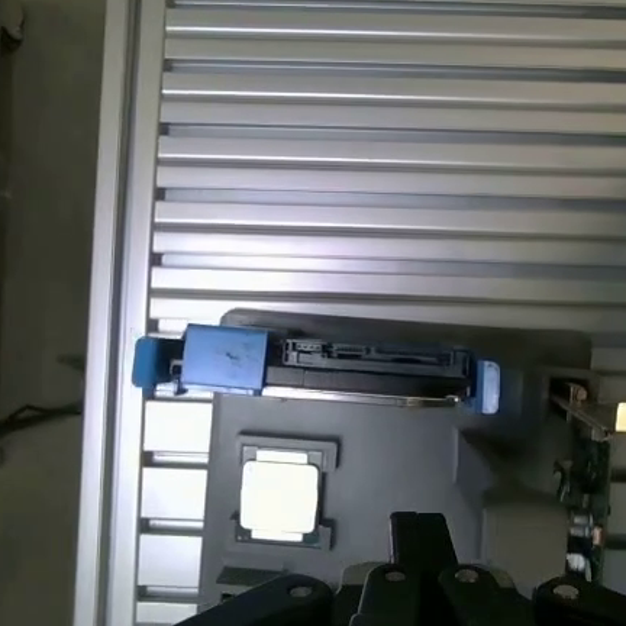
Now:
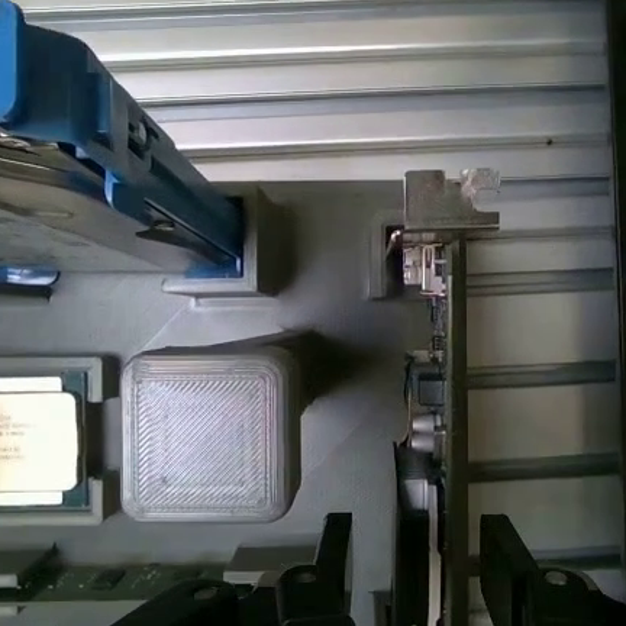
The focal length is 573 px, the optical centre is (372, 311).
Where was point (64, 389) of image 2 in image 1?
[309, 462]
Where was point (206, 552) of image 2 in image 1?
hidden
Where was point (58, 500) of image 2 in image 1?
[299, 539]
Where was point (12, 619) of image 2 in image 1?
hidden
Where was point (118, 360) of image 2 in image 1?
[339, 442]
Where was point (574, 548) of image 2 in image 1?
out of view
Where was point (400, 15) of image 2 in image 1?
[551, 209]
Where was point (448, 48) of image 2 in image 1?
[584, 236]
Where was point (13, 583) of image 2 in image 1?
hidden
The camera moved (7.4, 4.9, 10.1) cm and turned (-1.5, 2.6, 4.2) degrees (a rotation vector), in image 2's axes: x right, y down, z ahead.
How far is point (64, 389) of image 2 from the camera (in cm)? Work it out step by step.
In image 1: (309, 462)
Lens distortion: small
With the camera's turn undone = (309, 462) rotated by (1.5, -2.6, -4.2) degrees = (294, 452)
Parallax in x = 294 - 64 = 230 px
Pixels from centre = 294 - 372 = -78 px
Depth = (focal length * move right - pixels from centre * move ahead) / parallax = (573 * 7.4 - (-78) * 10.1) / 230 = (4240.2 - (-787.8)) / 230 = 5028 / 230 = 21.9 cm
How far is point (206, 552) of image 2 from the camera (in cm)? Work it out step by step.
In image 1: hidden, so can't triangulate
Depth ~ 22.8 cm
